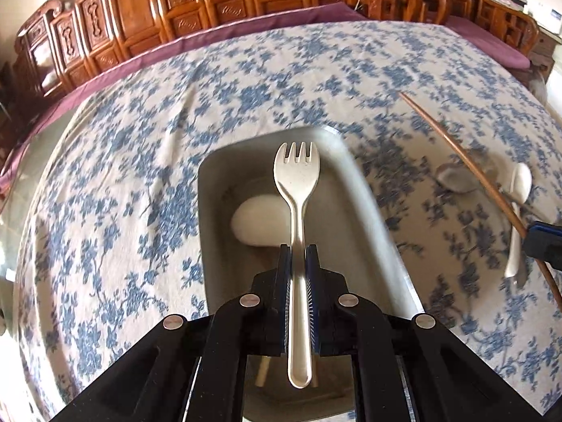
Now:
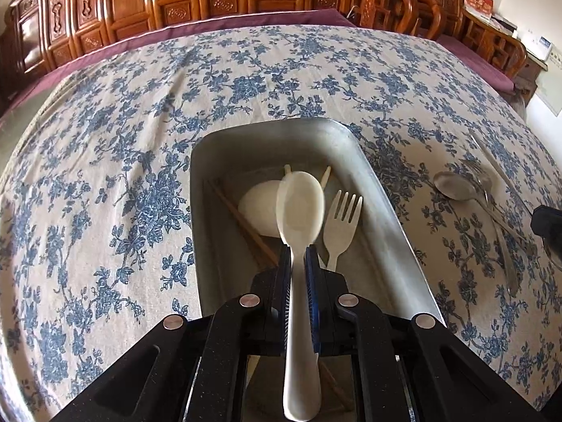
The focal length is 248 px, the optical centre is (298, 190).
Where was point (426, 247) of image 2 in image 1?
[425, 242]
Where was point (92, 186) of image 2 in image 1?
[119, 201]
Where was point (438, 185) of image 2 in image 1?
[440, 178]
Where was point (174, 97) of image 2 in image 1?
[187, 113]
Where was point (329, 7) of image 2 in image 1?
[337, 1]
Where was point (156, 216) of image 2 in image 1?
[176, 224]
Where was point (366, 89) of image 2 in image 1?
[369, 86]
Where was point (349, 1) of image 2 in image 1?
out of view
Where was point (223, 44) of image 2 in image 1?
[230, 55]
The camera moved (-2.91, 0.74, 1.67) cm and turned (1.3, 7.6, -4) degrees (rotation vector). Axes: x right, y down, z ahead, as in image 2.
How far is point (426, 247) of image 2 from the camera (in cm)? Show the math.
Match in image 1: (425, 242)
Lens distortion: too large to triangulate
Estimated depth ≈ 19.3 cm
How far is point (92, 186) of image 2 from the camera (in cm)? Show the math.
Match in image 1: (119, 201)
Lens distortion: too large to triangulate
Estimated depth ≈ 20.1 cm
